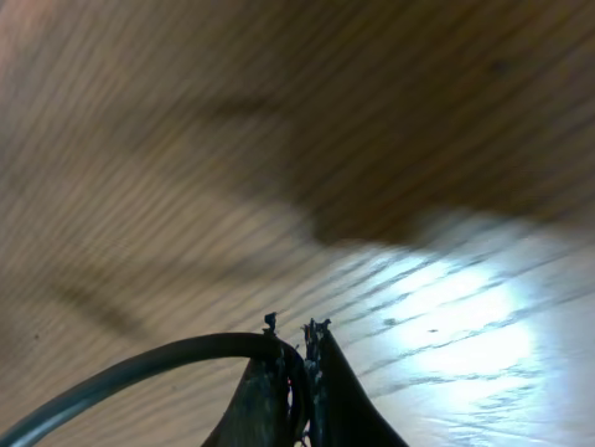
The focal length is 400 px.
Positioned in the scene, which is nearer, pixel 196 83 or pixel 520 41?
pixel 520 41

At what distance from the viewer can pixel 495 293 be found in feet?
0.375

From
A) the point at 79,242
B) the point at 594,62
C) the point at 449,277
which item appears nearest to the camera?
the point at 594,62

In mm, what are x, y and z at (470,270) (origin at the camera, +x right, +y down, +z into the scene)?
(49, 13, 114)

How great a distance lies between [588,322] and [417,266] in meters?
0.046

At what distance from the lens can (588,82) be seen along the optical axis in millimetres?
93

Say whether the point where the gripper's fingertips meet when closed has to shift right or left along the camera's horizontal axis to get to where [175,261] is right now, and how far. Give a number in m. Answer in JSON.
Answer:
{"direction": "left", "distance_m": 0.042}

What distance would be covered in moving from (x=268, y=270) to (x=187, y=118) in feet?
0.184

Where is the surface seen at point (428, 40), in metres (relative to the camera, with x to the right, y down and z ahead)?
(0.033, -0.046, 0.101)

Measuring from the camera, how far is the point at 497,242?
4.34 inches

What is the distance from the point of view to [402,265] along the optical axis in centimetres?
12.0

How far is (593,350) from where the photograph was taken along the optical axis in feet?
0.363

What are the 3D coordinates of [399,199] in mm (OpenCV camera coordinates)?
(29, -7, 115)

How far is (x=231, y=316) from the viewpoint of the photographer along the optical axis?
0.481 feet

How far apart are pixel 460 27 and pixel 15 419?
0.906ft

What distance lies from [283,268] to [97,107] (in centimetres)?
8.6

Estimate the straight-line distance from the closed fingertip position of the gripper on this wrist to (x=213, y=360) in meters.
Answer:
0.070

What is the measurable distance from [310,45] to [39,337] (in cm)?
18.1

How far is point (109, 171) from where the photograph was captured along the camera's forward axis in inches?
5.70

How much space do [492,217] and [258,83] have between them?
0.075 metres

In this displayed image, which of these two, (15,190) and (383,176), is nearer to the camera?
(383,176)

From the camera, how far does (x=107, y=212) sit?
0.151 m

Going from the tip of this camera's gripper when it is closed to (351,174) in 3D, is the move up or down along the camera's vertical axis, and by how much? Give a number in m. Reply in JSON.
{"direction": "up", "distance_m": 0.049}

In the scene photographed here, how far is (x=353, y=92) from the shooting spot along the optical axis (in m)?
0.110

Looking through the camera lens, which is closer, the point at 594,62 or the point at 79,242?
the point at 594,62

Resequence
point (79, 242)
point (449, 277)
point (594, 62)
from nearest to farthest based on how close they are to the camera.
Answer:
point (594, 62) < point (449, 277) < point (79, 242)

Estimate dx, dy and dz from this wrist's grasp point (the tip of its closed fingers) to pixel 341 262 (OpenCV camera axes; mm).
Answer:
(17, -22, 31)
